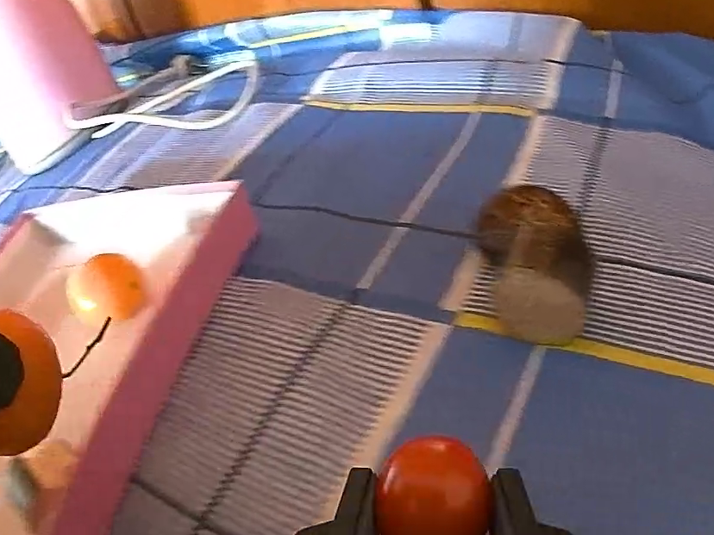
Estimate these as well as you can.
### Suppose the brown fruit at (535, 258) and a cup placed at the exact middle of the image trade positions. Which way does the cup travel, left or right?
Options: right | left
right

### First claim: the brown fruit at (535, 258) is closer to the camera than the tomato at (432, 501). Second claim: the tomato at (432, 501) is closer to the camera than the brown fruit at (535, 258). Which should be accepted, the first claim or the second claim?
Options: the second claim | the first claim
the second claim

